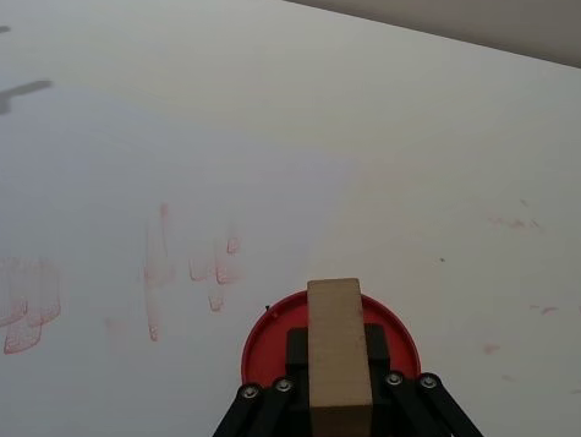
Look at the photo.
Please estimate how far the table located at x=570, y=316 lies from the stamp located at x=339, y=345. 117 mm
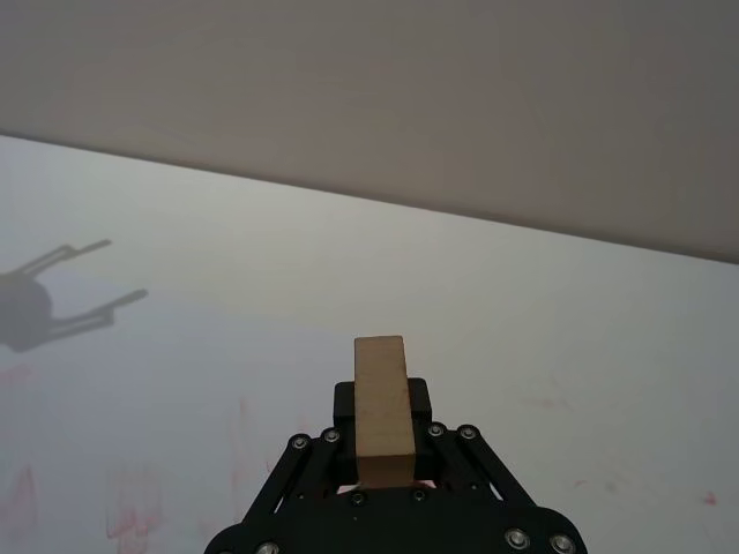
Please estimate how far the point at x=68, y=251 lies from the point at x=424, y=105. 322 mm
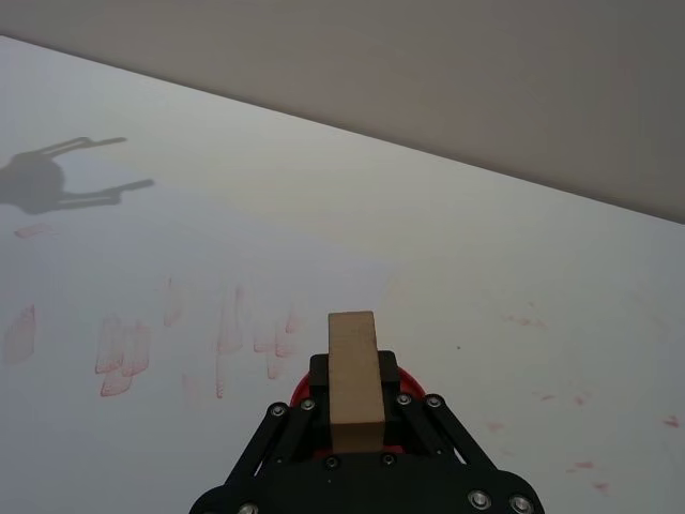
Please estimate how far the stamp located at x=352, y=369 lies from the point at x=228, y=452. 75 mm
